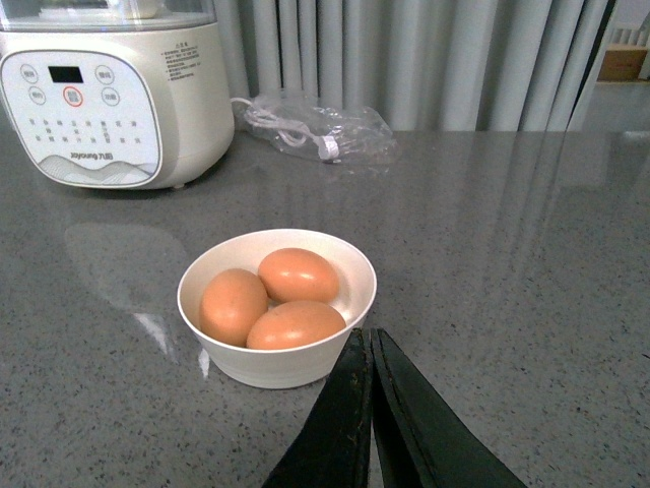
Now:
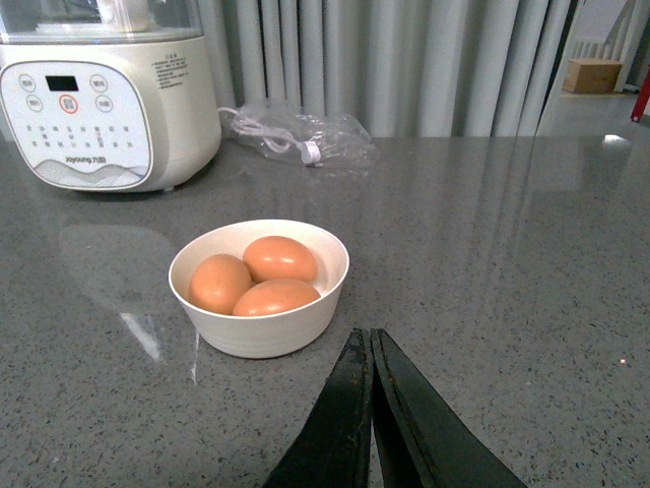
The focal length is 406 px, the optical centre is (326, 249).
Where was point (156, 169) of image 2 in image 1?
[166, 166]
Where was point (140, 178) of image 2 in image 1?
[149, 176]
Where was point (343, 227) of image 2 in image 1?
[364, 232]
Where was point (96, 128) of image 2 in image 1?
[103, 123]
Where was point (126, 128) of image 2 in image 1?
[133, 123]
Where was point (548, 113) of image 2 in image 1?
[582, 105]
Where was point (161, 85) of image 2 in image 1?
[172, 77]
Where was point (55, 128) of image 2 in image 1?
[59, 122]
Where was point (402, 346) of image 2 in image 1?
[433, 376]
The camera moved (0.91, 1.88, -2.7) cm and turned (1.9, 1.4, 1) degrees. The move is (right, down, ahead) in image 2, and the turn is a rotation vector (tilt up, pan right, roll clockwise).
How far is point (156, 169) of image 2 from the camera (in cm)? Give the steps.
In image 1: (166, 166)
Lens distortion: small
Corrected for the turn = (166, 166) rotated by (-1.9, -1.4, -1) degrees = (154, 182)
Shift in y = 182 - 169 = 13 px
Pixels from centre = 182 - 249 = -67 px
Depth = (focal length * move down - pixels from centre * move ahead) / shift = (406 * 1.88 - (-67) * (-2.7)) / 13 = (763.28 - 180.9) / 13 = 582.38 / 13 = 44.8 cm
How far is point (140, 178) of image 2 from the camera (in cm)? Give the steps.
In image 1: (149, 176)
Lens distortion: small
Corrected for the turn = (149, 176) rotated by (-1.9, -1.4, -1) degrees = (137, 192)
Shift in y = 192 - 178 = 14 px
Pixels from centre = 192 - 249 = -57 px
Depth = (focal length * move down - pixels from centre * move ahead) / shift = (406 * 1.88 - (-57) * (-2.7)) / 14 = (763.28 - 153.9) / 14 = 609.38 / 14 = 43.5 cm
